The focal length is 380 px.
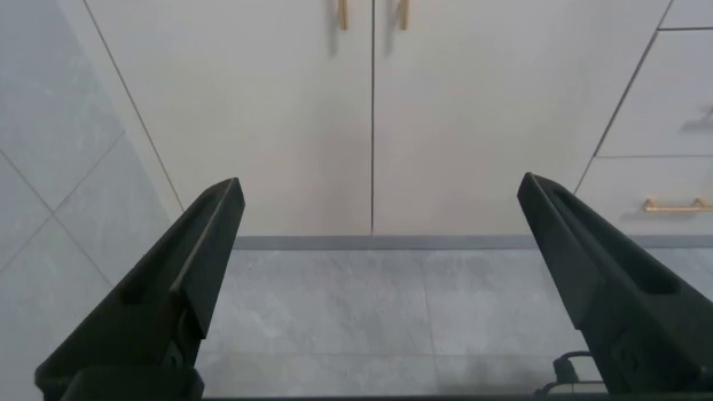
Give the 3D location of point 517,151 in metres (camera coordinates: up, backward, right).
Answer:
(0.081, -0.625, 0.268)

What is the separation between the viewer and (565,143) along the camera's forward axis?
61.5 cm

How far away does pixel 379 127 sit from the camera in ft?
1.932

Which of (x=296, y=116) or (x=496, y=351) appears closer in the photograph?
(x=296, y=116)

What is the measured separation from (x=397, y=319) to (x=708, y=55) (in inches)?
25.84

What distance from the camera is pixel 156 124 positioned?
57.6 centimetres

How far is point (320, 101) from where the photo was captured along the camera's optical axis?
1.818 ft

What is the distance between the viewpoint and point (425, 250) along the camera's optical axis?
892 millimetres

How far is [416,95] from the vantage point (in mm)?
549

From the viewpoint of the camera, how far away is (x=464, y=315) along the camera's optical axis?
781mm

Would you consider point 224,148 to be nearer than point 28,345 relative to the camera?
No

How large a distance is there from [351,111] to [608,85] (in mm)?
377

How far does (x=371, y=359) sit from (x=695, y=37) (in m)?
0.709

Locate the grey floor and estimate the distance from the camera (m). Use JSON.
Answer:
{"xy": [368, 304], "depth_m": 0.802}

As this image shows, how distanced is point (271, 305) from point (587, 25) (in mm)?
735

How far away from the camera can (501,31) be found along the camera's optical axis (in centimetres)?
48.6

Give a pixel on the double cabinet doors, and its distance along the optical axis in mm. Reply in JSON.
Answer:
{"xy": [276, 109], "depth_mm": 562}

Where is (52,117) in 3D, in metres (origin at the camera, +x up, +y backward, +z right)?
(0.098, -0.437, -0.360)

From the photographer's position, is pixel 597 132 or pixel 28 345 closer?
pixel 28 345
